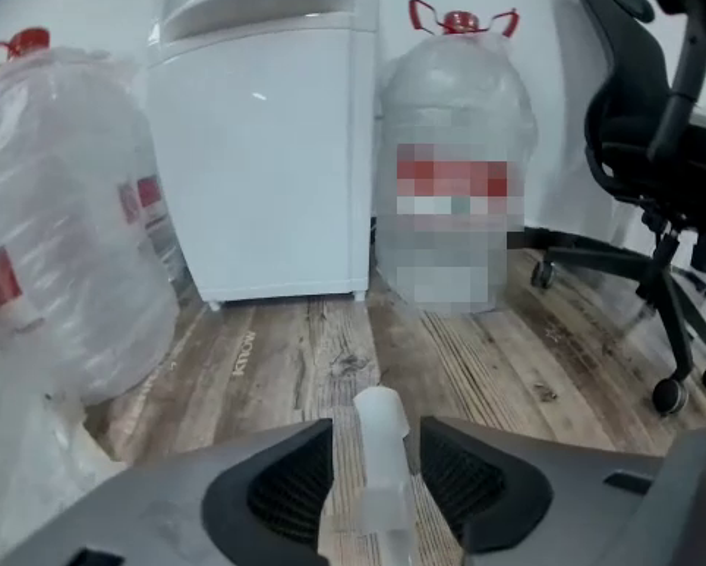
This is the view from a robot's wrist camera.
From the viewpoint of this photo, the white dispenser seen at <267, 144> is 25 centimeters away.
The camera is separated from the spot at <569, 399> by 20 centimeters.
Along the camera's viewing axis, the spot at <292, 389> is 24 centimeters out.
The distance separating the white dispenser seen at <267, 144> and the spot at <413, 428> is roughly 36 centimeters.
